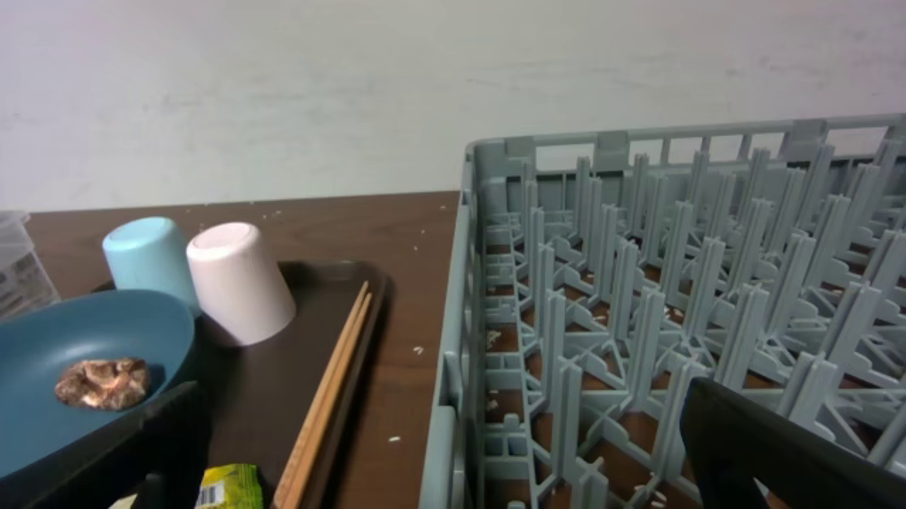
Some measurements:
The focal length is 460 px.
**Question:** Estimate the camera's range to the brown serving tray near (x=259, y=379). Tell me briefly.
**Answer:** Looks like 13 in.

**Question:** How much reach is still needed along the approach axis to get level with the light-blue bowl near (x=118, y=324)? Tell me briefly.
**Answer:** Around 9 in to go.

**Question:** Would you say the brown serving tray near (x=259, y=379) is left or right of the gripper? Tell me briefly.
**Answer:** Easy: left.

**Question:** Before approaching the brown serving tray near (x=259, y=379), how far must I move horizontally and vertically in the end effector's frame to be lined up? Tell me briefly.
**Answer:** The gripper should go 6 in left and 6 in down.

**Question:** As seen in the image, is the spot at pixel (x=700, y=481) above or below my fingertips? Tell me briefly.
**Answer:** In the image, the spot at pixel (x=700, y=481) is below the fingertips.

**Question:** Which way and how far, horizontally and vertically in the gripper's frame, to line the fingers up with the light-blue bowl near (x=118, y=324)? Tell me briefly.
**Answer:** It's 11 in left and 5 in down.

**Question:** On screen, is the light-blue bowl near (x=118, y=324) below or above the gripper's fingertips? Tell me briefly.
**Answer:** In the shot, the light-blue bowl near (x=118, y=324) is above the gripper's fingertips.

